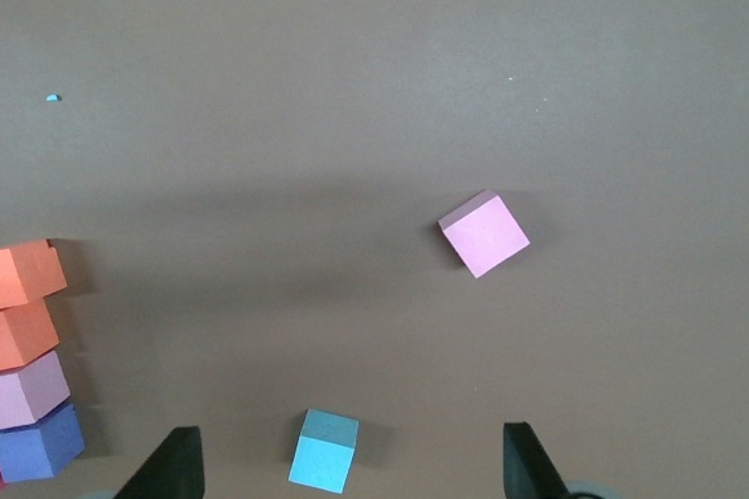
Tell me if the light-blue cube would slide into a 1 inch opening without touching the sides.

No.

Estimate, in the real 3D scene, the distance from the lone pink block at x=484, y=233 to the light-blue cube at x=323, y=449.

11.4 inches.

